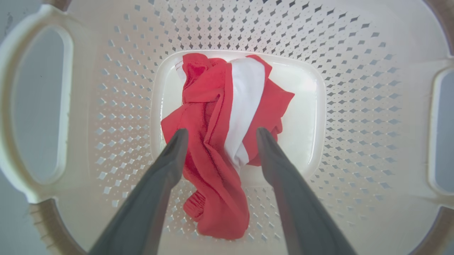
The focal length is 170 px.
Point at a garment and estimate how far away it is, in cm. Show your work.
Pixel: (212, 117)
Opposite edges: (189, 215), (244, 57)
Size in the image = √((244 − 189)² + (215 − 57)²) = 167 px
Physical size ≈ 17.2 cm
Depth = focal length × physical size / size in the image = 170 × 17.2 / 167 = 17.5 cm
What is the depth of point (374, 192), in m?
0.169
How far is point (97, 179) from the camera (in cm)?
14.6
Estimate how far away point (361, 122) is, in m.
0.200
